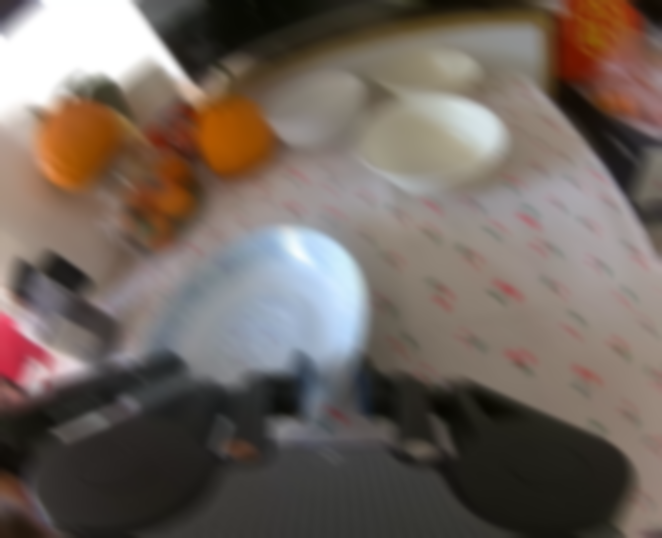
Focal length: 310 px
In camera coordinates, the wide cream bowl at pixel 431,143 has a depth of 9.5 inches.
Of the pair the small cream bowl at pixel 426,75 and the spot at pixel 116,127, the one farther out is the small cream bowl at pixel 426,75.
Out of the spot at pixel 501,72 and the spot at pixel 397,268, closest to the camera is the spot at pixel 397,268.
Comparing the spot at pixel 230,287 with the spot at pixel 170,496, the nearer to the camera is the spot at pixel 170,496.
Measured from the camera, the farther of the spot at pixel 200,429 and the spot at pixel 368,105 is the spot at pixel 368,105.
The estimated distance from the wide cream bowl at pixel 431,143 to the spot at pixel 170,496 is 11.1 inches.
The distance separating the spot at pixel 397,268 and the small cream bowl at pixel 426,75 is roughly 10.0 inches.
